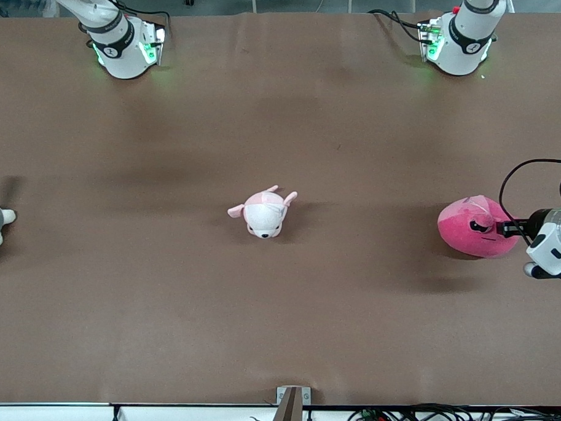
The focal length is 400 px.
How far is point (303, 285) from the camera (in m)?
1.058
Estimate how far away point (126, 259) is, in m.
1.086
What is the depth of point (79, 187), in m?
1.165
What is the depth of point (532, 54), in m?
1.306
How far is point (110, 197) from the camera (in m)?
1.155
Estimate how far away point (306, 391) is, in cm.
95.6
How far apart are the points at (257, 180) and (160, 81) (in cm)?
47.0
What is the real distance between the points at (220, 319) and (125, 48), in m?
0.835
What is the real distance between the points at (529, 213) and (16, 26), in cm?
172.0
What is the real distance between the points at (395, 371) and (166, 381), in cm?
55.5
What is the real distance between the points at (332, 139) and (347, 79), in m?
0.221
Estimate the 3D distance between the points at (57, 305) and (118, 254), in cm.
19.2
